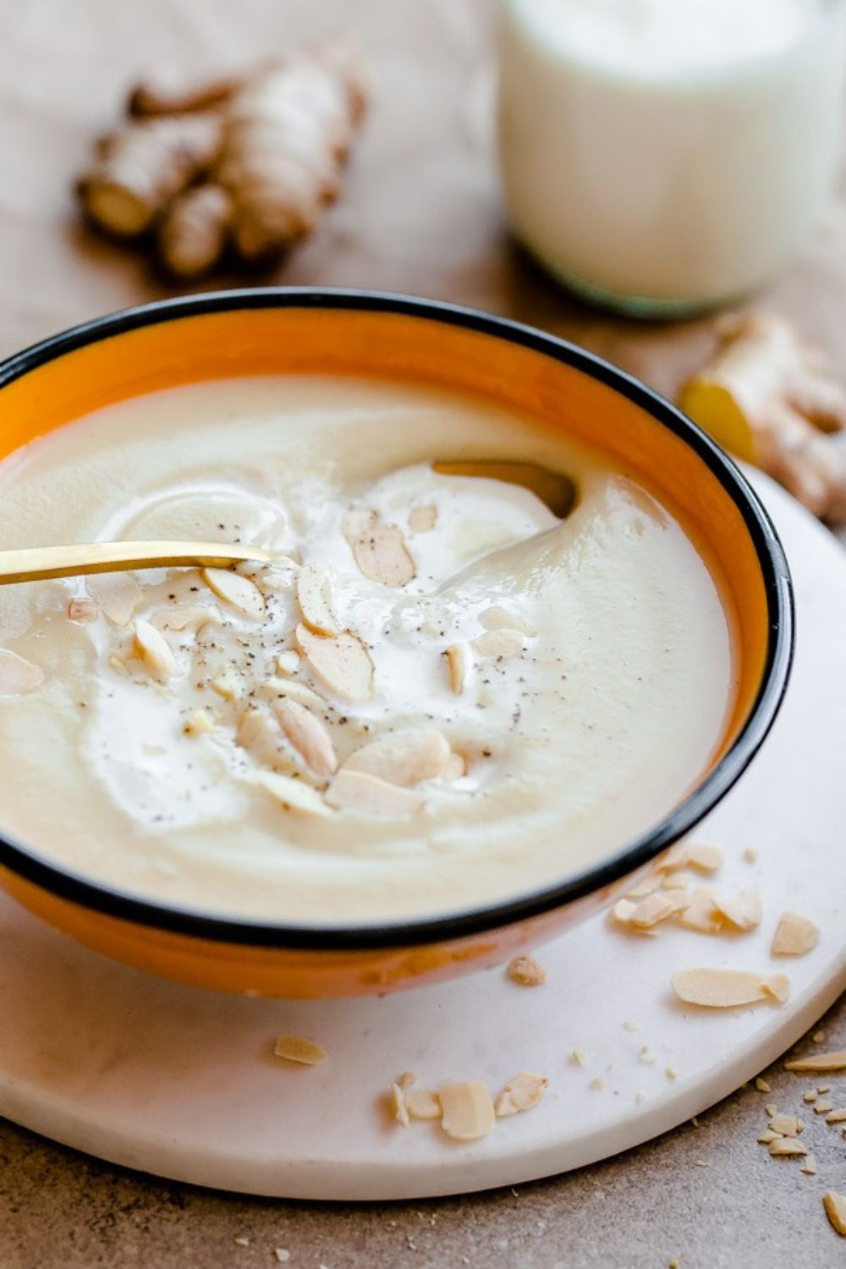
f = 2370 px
- How long is it, the ginger root at (230, 160) (centimetres)? Answer in JSON.
- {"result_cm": 8.3}
- how far away is the gold spoon at (519, 475) from the ginger root at (230, 160)
I need it in centimetres. Answer in JSON.
- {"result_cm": 19.9}
- How long is the toasted almond slice at (403, 756), as best you can tell (centimetres)? Answer in JSON.
- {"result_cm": 1.9}
- Not the length, the width: how wide is the almond flake on plate at (719, 987) (centimetres)? Answer in JSON.
- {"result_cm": 0.7}
- How wide does the hand have to open to take the ginger root at (230, 160) (centimetres)? Answer in JSON.
- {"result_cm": 5.3}
- Not the length, the width: how wide is the toasted almond slice at (403, 756) (centimetres)? Answer in JSON.
- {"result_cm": 1.0}
- Checking: how far is the toasted almond slice at (403, 756) from my camera right now (centimetres)? Answer in JSON.
- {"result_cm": 43.4}
